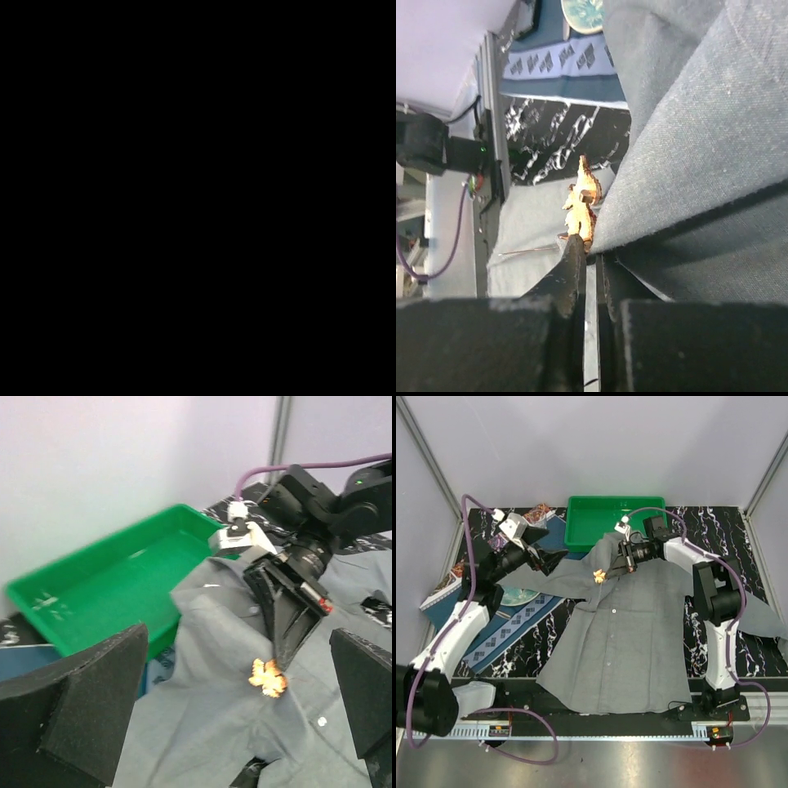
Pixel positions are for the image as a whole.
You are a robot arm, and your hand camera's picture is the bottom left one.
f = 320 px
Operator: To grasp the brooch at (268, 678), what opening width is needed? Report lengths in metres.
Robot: Roughly 0.030 m.
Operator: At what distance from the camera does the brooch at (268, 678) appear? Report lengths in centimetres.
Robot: About 35.3 cm from the camera.
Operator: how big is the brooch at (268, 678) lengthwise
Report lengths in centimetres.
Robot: Best guess, 4.5 cm.
